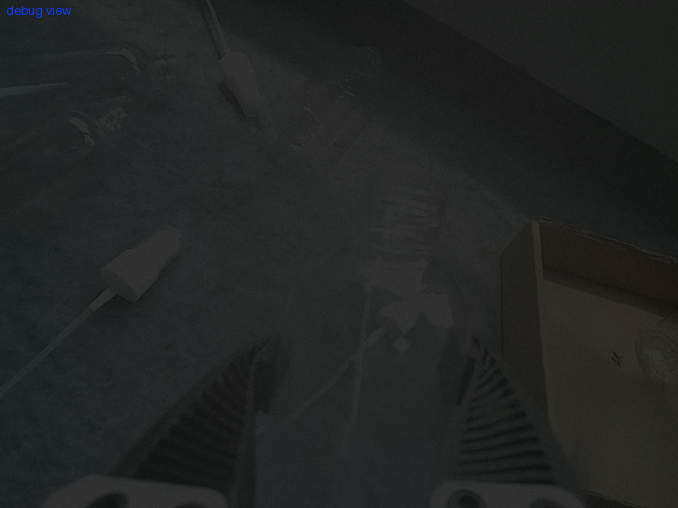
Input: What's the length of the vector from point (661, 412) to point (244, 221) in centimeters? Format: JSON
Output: {"estimate_cm": 28.8}
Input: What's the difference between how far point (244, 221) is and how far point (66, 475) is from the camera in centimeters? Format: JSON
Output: {"estimate_cm": 8.4}
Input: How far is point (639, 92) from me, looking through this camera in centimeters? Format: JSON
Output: {"estimate_cm": 42.5}
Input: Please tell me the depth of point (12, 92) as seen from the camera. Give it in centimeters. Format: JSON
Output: {"estimate_cm": 29.2}
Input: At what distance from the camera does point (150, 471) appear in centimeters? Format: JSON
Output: {"estimate_cm": 7.7}
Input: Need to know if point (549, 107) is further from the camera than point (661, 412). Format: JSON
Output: {"estimate": true}
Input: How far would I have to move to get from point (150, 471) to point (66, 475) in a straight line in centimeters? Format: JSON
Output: {"estimate_cm": 17.0}
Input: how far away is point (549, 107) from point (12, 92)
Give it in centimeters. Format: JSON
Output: {"estimate_cm": 41.1}
